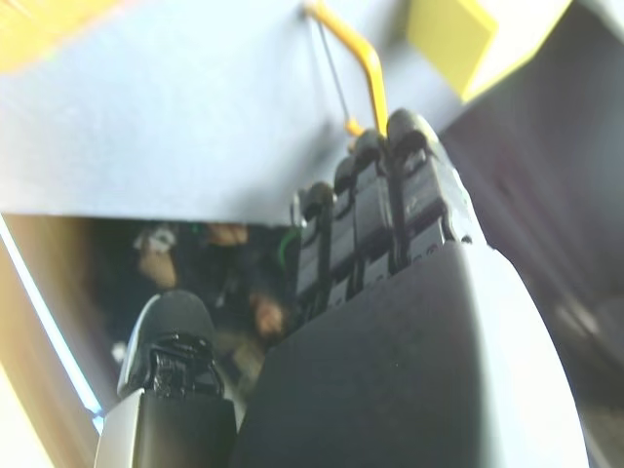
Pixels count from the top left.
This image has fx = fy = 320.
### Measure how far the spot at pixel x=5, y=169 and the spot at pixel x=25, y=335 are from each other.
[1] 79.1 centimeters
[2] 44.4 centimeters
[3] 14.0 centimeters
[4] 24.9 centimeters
4

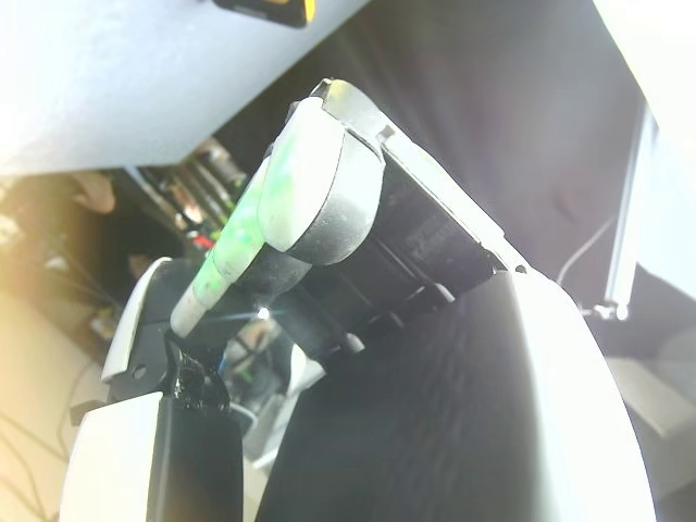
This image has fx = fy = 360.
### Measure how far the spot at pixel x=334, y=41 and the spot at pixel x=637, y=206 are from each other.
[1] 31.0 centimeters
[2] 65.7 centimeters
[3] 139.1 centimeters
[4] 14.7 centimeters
2

